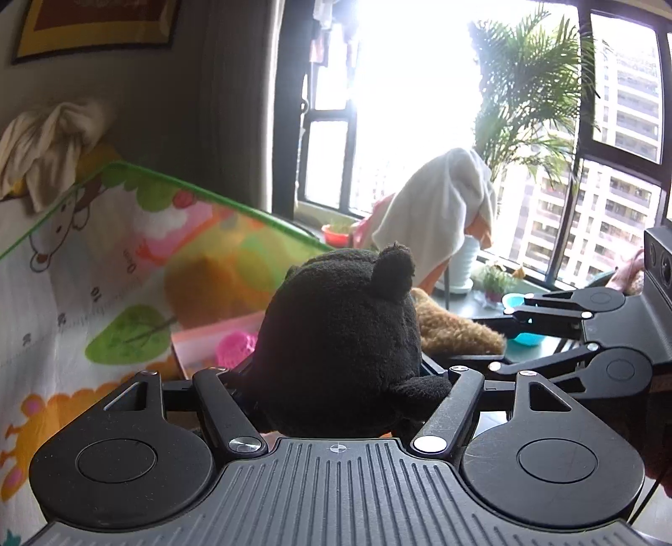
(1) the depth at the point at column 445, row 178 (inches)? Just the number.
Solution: 45.2
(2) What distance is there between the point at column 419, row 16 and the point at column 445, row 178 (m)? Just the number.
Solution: 1.763
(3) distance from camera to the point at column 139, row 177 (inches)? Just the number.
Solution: 20.1
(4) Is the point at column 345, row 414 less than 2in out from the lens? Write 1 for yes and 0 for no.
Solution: 0
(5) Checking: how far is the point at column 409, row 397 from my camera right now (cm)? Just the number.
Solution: 8.7
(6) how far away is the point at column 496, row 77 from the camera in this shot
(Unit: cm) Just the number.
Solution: 151.0
